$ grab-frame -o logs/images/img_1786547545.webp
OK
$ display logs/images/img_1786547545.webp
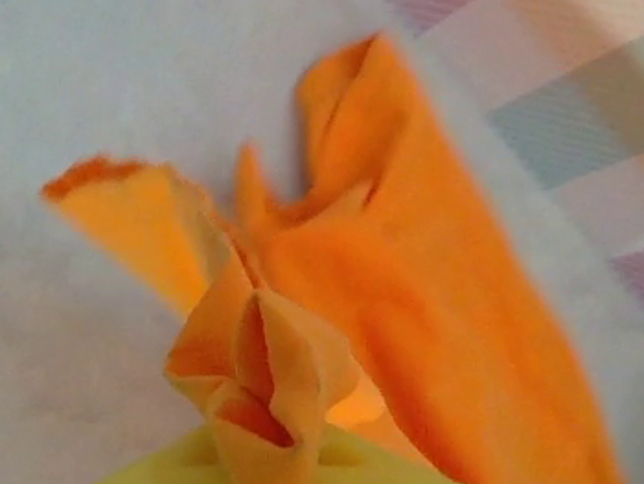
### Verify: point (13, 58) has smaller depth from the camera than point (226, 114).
yep

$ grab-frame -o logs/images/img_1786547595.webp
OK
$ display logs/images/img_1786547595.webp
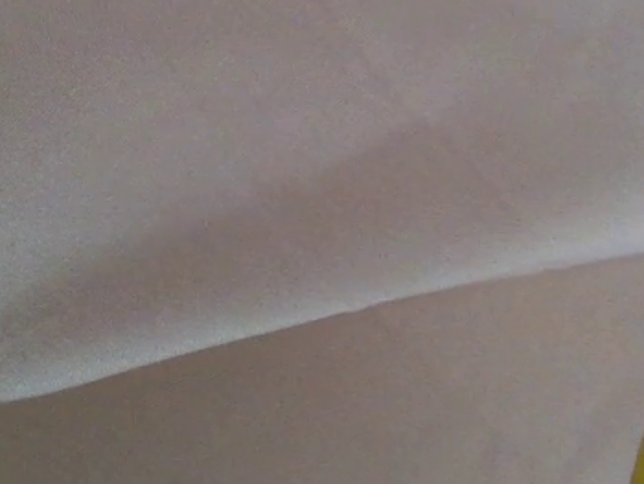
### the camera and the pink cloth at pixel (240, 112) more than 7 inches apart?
nope

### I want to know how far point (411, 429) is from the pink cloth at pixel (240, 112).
2.7 inches

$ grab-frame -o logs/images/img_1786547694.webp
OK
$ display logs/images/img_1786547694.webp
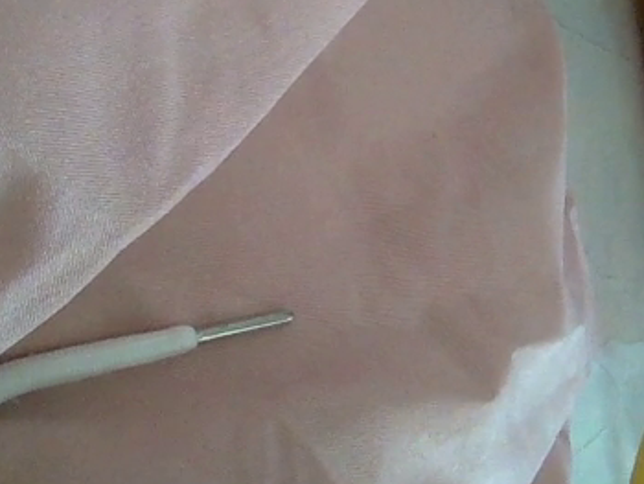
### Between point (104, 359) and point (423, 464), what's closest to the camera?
point (104, 359)

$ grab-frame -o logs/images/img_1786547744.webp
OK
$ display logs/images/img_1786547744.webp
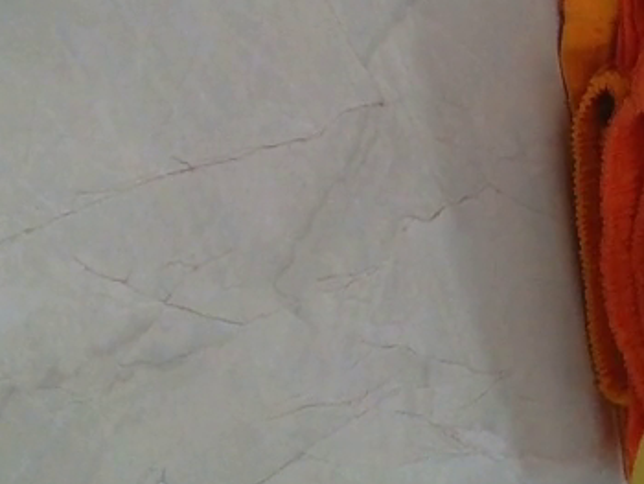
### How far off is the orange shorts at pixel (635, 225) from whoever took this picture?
14.1 inches

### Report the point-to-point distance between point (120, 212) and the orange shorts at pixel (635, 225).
10.4 inches

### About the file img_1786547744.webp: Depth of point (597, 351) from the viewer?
15.3 inches

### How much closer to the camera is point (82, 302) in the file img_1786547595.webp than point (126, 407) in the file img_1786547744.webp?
3.6 inches

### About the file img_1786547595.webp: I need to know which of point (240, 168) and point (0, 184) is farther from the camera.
point (240, 168)

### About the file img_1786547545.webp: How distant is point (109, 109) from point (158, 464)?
13.9 inches

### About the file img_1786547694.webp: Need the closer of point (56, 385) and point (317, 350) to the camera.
point (56, 385)

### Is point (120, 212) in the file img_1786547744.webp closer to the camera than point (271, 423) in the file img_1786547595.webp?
nope

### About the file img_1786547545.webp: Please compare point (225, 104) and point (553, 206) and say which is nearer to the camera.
point (225, 104)

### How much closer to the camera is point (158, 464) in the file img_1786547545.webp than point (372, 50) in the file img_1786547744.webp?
7.7 inches

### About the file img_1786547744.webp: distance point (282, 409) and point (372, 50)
5.3 inches

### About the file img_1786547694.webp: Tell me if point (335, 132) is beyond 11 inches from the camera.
nope

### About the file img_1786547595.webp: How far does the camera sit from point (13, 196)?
3.7 inches

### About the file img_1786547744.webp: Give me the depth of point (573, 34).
15.2 inches

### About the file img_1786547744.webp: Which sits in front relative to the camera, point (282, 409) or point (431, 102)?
point (282, 409)

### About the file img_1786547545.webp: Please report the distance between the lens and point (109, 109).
15.8 inches

